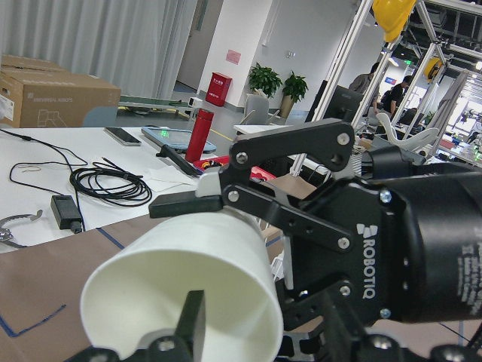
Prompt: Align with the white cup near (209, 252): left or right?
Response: left

